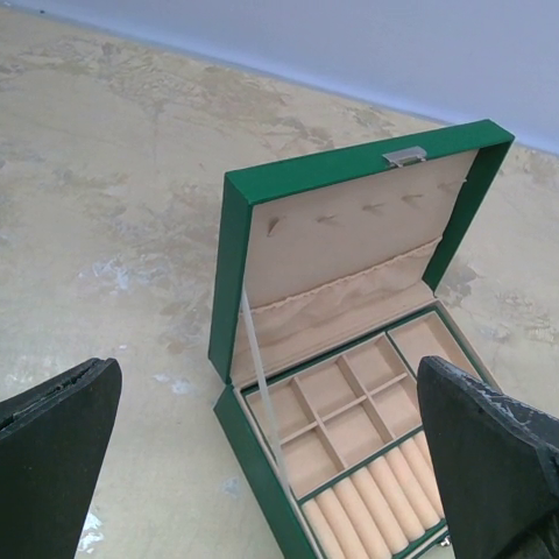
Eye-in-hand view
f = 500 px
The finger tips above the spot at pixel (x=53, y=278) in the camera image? No.
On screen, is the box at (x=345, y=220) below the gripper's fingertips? No.
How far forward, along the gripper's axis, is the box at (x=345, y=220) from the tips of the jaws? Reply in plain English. Along the gripper's pointing direction, the box at (x=345, y=220) lies ahead of the fingertips by 187 millimeters.
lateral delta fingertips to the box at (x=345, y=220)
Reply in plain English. Measured sideways from the fingers, the position of the box at (x=345, y=220) is 44 millimeters right.
